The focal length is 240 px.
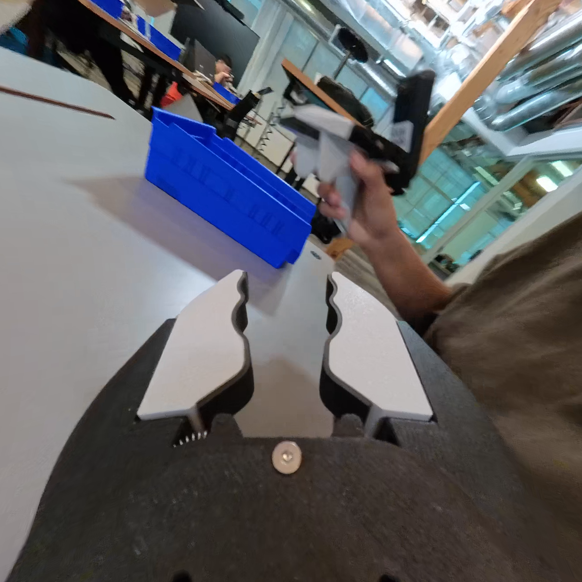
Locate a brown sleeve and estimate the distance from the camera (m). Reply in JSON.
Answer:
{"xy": [503, 346], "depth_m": 0.247}

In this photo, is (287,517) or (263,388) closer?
(287,517)

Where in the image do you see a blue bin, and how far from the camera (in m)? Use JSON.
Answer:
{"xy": [226, 188], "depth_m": 0.382}

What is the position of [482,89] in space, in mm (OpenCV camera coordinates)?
(1718, -1802, 2188)

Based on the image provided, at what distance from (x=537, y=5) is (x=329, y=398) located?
350.1cm

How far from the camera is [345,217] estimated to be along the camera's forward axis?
326 millimetres

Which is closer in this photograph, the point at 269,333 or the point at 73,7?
the point at 269,333

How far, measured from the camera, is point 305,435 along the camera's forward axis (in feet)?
0.736

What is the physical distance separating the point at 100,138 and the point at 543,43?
3173 millimetres

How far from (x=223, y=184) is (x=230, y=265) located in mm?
130

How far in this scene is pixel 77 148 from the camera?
0.346m

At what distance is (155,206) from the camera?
1.177ft

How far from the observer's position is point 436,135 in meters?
2.380

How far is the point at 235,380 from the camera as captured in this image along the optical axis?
0.229 ft

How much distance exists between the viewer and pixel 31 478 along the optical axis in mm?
117

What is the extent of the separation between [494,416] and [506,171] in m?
5.487

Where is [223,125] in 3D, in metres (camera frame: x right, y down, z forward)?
(-0.811, -1.997, 2.938)

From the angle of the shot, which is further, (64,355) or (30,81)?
(30,81)

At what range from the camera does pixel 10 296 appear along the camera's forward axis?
0.167m
